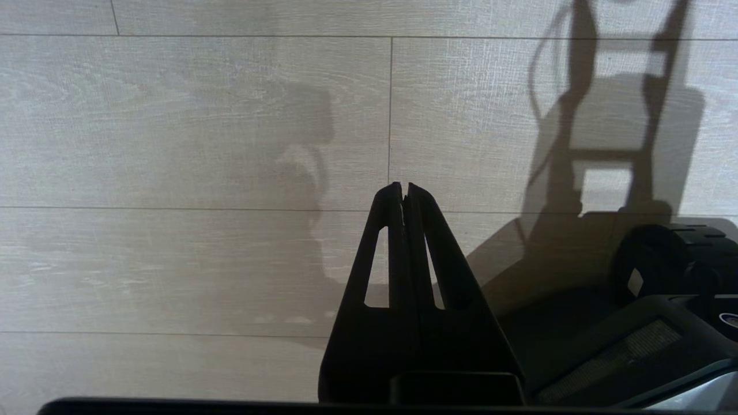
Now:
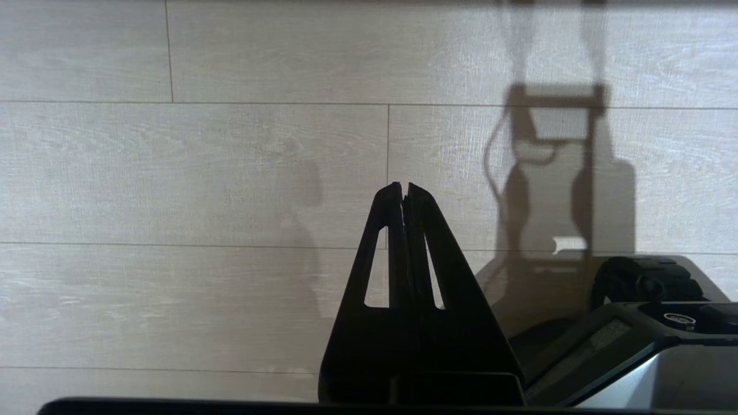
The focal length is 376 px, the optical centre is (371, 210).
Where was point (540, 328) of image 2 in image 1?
[554, 293]
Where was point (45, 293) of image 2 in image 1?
[11, 260]
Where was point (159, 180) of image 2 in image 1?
[118, 134]
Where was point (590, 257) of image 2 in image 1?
[619, 220]
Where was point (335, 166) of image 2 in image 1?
[326, 116]
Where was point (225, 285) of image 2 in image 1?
[209, 250]
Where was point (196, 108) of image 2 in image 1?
[149, 42]
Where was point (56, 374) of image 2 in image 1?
[42, 338]
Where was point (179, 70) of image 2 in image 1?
out of view
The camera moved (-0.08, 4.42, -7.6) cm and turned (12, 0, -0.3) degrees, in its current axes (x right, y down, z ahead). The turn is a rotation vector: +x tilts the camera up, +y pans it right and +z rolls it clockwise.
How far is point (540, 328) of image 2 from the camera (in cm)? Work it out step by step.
In image 1: (554, 293)
Lens distortion: small
Corrected for the turn = (554, 293) rotated by (-12, 0, 0.3) degrees = (567, 382)
Shift in y = 382 - 328 = 54 px
Pixels from centre = 382 - 210 = 172 px
Depth = (focal length * move down - pixels from centre * move ahead) / shift = (376 * 4.42 - 172 * (-7.6)) / 54 = (1661.92 - (-1307.2)) / 54 = 2969.12 / 54 = 55.0 cm
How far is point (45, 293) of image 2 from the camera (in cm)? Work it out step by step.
In image 1: (11, 260)
Lens distortion: small
Corrected for the turn = (11, 260) rotated by (-12, 0, 0.3) degrees = (-8, 342)
Shift in x = -8 - 45 = -53 px
Pixels from centre = -8 - 371 = -379 px
Depth = (focal length * move right - pixels from centre * move ahead) / shift = (376 * (-0.08) - (-379) * (-7.6)) / (-53) = (-30.08 - 2880.4) / (-53) = -2910.48 / (-53) = 54.9 cm
